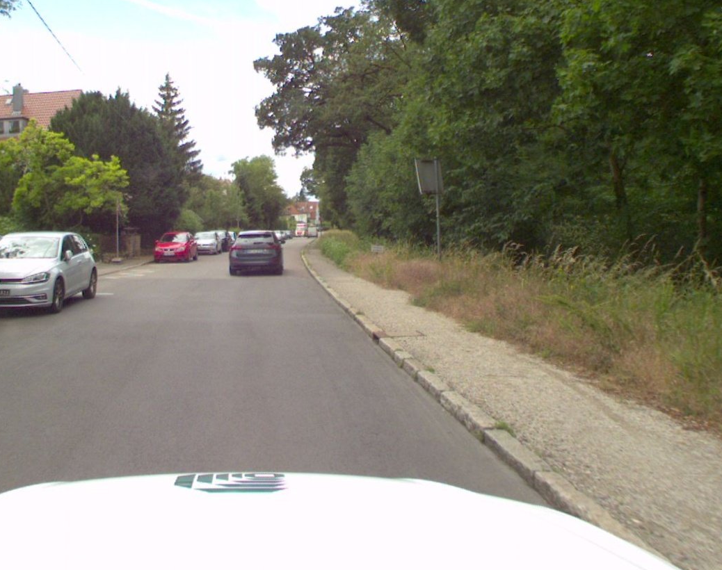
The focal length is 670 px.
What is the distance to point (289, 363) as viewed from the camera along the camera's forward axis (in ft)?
25.1

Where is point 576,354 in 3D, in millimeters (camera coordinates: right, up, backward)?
(2010, -643, -7335)

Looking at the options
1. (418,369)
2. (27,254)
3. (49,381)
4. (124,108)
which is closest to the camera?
(49,381)

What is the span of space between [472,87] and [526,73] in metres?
1.41

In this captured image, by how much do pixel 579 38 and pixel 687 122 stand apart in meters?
1.96

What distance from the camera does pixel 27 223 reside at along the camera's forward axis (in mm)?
28415

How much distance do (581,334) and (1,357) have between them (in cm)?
630

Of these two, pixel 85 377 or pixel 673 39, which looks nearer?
pixel 85 377

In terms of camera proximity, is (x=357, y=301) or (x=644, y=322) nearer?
(x=644, y=322)

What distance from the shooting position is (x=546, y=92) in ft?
40.3

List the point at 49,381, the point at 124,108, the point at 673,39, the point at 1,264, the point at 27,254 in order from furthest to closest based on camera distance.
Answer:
the point at 124,108
the point at 27,254
the point at 1,264
the point at 673,39
the point at 49,381

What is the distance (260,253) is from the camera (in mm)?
20891

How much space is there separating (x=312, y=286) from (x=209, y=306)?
4.89 meters

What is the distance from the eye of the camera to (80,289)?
42.5 feet

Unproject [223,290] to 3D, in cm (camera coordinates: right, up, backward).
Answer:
(-342, -13, -1616)

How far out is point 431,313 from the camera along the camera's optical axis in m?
11.4

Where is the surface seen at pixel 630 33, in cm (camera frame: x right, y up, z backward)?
(342, 330, -952)

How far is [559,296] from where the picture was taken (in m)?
8.66

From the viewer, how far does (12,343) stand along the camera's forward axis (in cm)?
832

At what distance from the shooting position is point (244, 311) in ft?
39.8

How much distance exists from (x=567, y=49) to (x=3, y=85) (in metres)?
11.2

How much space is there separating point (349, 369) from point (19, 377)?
347 cm

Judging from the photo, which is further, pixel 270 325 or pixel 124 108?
pixel 124 108
